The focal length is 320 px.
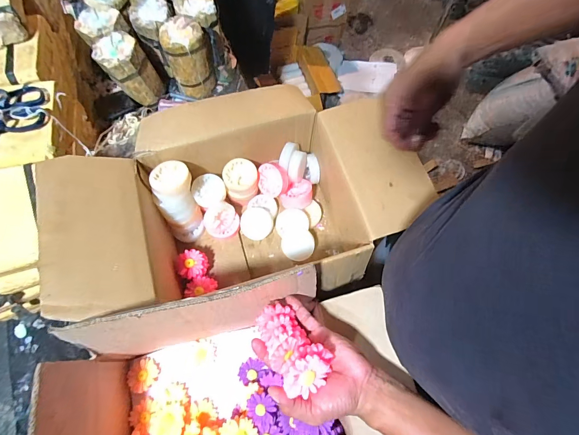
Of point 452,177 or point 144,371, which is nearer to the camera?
point 144,371

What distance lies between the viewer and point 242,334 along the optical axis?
59.5 cm

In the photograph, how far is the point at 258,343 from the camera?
1.392ft

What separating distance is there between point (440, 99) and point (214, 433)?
57.5 cm

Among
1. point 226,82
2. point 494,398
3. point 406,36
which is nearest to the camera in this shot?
point 494,398

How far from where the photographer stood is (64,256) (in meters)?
0.43

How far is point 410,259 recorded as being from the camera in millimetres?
324

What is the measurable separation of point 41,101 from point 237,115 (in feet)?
1.04

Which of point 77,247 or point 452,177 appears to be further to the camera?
point 452,177

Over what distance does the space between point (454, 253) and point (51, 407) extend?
472 millimetres

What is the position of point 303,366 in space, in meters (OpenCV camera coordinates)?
(0.016, 0.166, 0.352)

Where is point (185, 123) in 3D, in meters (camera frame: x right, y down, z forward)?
(-0.196, -0.175, 0.593)

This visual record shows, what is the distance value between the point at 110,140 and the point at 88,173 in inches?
6.14

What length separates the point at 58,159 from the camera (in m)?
0.47

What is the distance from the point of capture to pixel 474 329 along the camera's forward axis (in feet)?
0.80

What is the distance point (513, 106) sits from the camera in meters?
1.43

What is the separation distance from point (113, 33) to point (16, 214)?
431mm

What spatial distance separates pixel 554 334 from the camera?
0.19 m

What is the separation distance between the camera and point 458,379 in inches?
10.74

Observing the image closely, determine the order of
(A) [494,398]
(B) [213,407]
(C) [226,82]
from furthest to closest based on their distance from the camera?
(C) [226,82]
(B) [213,407]
(A) [494,398]

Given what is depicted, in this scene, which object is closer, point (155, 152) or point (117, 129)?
point (155, 152)

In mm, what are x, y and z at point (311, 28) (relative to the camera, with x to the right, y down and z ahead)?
(109, -935, 1563)

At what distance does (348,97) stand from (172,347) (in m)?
1.43
